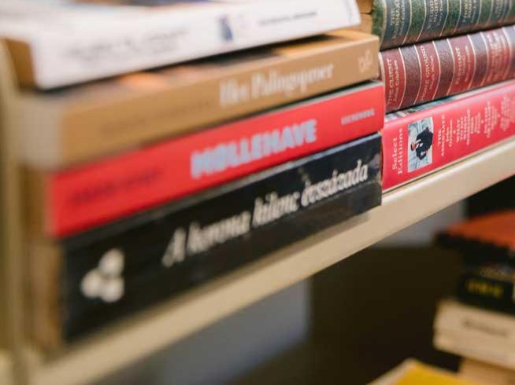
(1) The red book spine at <206, 159>: less than 1 m from camera? Return a boolean.
Solution: True
(2) Tell me the distance from the viewpoint to the black book spine at <208, 236>. Answer in meters.
Solution: Roughly 0.577 m
(3) How far apart are the red book spine at <206, 159> and the black book spine at <208, 236> in real space, point to point (meters)?
Solution: Roughly 0.033 m
(4) how far away is the tan book cover at <185, 97> from the camera in this shot
Answer in meters.
Solution: Roughly 0.562 m
(5) Does point <268, 265> sit beyond the 0.3 m mark from the camera? Return a boolean.
Solution: True
(6) How far is the tan book cover at <185, 97> away from point <213, 247> (meters)?
Solution: Roughly 0.067 m
(7) Next, the distance between point <13, 234> and point <268, 265>. Answer in meters.
Solution: Roughly 0.127 m
(8) Camera distance of point <68, 177> (meters)?
Solution: Roughly 0.525 m
